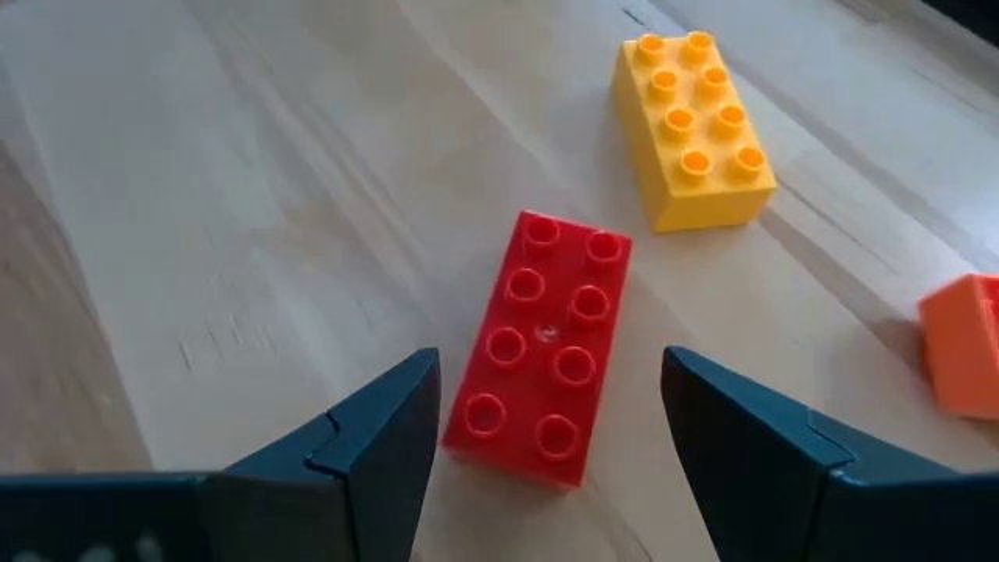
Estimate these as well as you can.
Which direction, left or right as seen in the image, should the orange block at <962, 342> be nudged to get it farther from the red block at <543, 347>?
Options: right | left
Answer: right
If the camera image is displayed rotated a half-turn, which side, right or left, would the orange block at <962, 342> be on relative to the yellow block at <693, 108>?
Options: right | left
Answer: left
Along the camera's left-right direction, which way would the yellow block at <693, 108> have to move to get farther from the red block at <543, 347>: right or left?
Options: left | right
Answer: right
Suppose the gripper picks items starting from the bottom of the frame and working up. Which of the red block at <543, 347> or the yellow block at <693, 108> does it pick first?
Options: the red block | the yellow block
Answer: the red block
